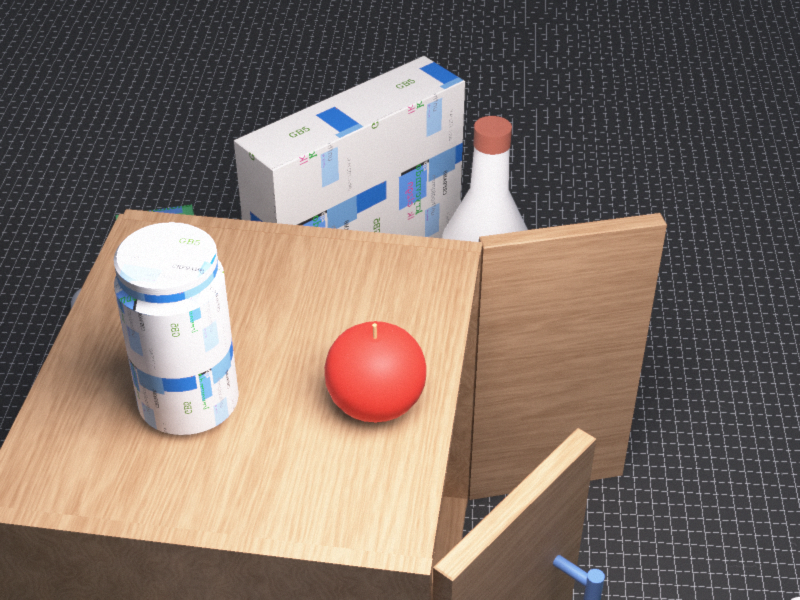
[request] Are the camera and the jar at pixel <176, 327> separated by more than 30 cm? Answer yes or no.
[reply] yes
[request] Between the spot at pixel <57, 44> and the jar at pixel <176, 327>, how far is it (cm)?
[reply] In the real scene, the jar at pixel <176, 327> and the spot at pixel <57, 44> are separated by 108.6 cm, point to point.
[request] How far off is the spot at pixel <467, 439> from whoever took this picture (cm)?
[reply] The spot at pixel <467, 439> has a depth from the camera of 105.4 cm.
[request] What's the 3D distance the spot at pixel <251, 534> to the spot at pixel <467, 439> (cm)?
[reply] The distance separating the spot at pixel <251, 534> and the spot at pixel <467, 439> is roughly 35.3 cm.
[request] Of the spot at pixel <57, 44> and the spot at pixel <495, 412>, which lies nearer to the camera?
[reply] For the spot at pixel <57, 44> versus the spot at pixel <495, 412>, closer to the camera is the spot at pixel <495, 412>.
